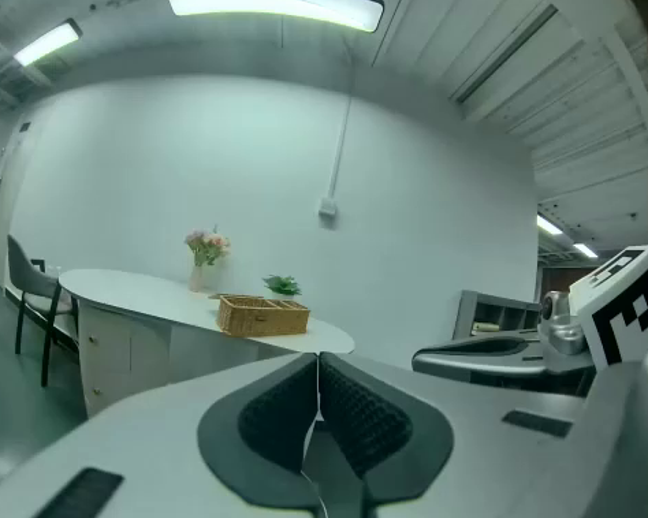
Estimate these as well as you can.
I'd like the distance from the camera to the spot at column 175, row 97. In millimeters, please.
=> 1062 mm
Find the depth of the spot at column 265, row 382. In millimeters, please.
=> 75 mm
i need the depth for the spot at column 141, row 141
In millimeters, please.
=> 1017 mm
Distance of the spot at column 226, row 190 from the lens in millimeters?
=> 1099 mm
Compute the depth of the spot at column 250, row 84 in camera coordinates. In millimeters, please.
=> 1152 mm
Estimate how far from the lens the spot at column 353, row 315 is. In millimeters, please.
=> 1180 mm
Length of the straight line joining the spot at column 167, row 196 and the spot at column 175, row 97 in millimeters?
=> 805 mm
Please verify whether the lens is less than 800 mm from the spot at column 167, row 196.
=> No
